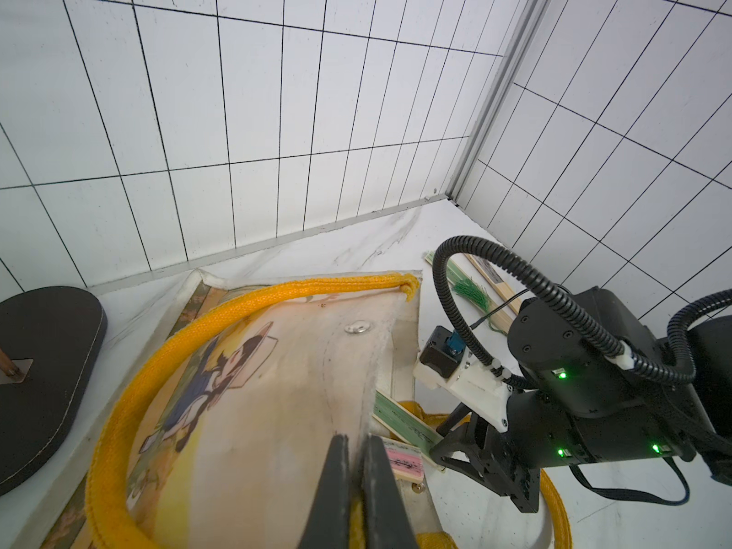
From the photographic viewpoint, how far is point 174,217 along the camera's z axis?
42.2 cm

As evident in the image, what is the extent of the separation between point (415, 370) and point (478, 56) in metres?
0.611

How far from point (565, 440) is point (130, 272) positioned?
21.09 inches

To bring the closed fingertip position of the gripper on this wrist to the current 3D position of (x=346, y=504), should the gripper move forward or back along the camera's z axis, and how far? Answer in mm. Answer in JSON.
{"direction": "back", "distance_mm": 27}

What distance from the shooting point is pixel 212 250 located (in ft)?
1.616

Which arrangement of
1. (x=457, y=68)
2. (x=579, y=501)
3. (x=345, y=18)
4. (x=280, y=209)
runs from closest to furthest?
(x=579, y=501), (x=345, y=18), (x=280, y=209), (x=457, y=68)

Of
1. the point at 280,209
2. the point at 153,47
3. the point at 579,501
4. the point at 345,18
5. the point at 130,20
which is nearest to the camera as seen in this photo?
the point at 130,20

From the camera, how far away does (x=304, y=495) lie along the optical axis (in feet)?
0.397

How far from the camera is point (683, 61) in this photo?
508mm

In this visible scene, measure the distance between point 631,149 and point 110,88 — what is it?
795 mm

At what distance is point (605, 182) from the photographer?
2.039 feet

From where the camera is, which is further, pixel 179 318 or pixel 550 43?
pixel 550 43

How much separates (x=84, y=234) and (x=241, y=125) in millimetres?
231

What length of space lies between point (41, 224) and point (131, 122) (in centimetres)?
14.8

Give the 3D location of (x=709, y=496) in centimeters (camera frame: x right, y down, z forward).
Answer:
(45.3, 27.5, 42.1)

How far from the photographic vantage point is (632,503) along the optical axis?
0.388m

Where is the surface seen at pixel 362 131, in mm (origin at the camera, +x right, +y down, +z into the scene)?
(-6, -236, 545)

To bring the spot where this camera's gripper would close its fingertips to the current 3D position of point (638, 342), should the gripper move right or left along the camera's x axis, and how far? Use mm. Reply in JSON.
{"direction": "right", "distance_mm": 162}

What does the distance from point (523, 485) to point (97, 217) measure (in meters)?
0.519

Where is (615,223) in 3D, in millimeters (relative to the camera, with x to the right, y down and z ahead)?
(490, -94, 629)

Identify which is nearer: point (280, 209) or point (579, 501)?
point (579, 501)

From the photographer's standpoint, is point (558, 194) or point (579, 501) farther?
point (558, 194)

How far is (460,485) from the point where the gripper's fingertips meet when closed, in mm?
324

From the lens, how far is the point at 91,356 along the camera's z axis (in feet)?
1.057

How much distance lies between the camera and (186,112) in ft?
1.171

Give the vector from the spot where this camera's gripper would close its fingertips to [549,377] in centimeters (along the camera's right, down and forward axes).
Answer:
(12.2, 1.1, 10.9)

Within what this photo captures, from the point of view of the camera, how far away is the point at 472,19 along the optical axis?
0.549 metres
